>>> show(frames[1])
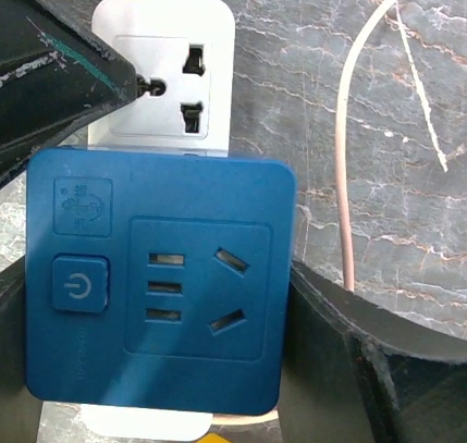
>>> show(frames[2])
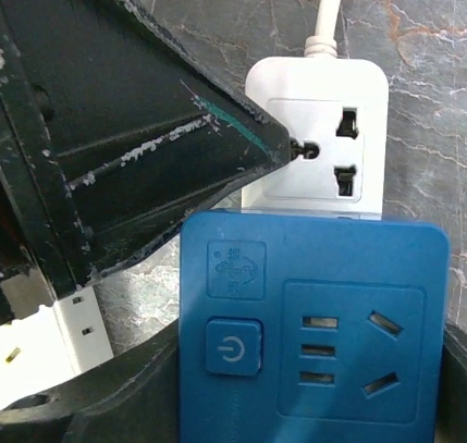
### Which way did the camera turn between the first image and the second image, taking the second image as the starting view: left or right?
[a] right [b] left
[a]

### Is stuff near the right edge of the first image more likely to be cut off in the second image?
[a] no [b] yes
[b]

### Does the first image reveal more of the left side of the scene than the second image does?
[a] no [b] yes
[a]

